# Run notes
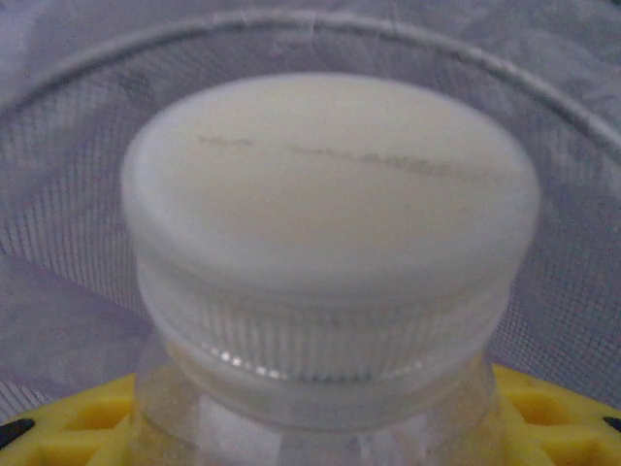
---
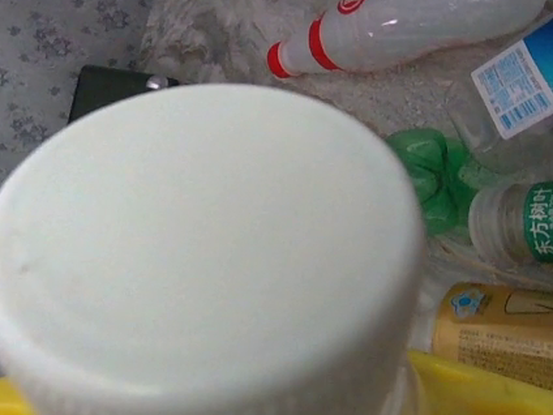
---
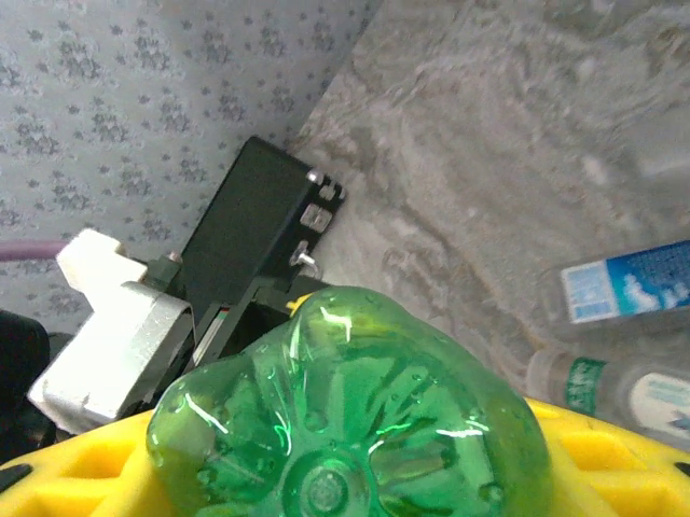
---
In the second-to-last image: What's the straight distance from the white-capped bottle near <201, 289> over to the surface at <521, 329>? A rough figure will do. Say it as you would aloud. Twenty-one centimetres.
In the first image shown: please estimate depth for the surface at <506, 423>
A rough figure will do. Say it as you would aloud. Six centimetres.
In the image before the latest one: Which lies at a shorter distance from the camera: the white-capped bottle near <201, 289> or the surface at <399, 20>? The white-capped bottle near <201, 289>.
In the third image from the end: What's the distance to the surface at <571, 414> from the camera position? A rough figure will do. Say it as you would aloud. Six centimetres.
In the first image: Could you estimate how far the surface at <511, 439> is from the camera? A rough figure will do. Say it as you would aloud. Six centimetres.
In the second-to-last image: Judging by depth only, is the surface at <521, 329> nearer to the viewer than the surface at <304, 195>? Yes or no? No.
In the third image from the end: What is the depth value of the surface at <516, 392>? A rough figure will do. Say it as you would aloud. Seven centimetres.
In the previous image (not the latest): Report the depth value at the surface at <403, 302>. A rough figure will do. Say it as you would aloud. Six centimetres.
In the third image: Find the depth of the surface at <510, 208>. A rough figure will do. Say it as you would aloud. Forty centimetres.
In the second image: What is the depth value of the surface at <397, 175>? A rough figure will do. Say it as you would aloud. Six centimetres.
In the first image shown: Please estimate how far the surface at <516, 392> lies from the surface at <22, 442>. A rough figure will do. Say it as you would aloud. Eight centimetres.
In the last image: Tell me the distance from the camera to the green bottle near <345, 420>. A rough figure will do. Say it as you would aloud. Six centimetres.
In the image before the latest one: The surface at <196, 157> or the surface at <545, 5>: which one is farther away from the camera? The surface at <545, 5>.
